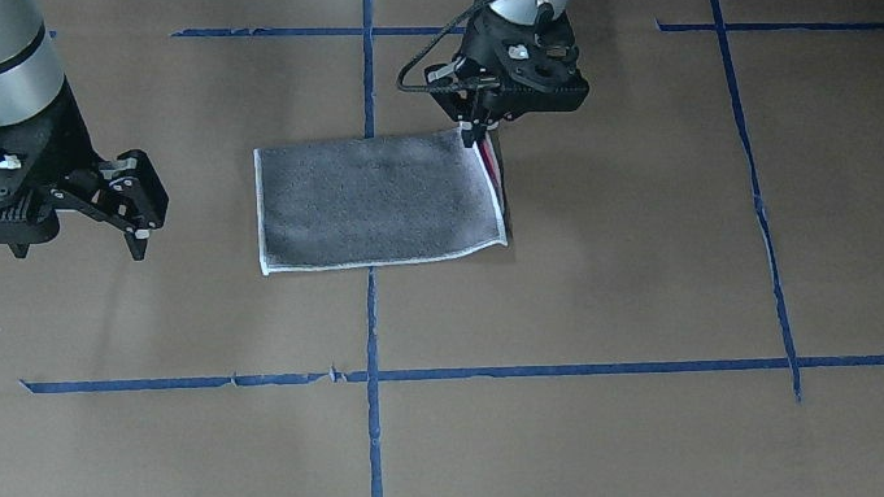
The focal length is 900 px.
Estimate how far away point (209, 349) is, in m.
0.84
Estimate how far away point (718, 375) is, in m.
0.85
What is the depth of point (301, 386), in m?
0.83
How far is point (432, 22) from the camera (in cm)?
100.9
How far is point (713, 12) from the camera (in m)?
1.03
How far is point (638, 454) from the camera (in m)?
0.81
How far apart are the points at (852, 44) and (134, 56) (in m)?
0.80
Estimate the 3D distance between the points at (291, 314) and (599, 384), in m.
0.30
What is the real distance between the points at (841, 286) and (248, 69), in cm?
65.4
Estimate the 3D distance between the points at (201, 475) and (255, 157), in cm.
32.4
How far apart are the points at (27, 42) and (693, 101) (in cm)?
68.9
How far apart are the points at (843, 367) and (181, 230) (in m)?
0.66
